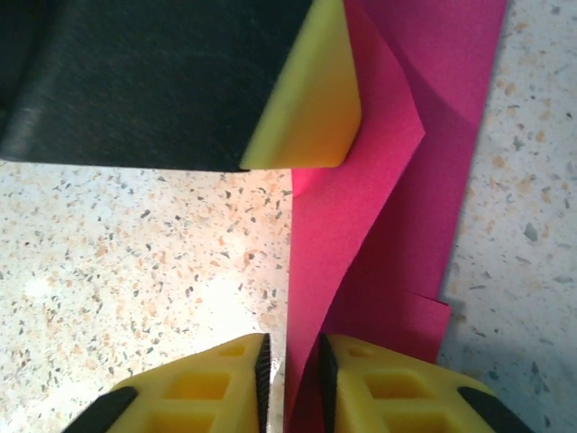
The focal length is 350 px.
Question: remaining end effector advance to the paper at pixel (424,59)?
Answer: 1.6 inches

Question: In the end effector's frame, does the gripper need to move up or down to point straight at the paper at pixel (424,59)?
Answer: Up

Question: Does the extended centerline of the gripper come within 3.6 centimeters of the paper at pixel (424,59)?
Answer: No

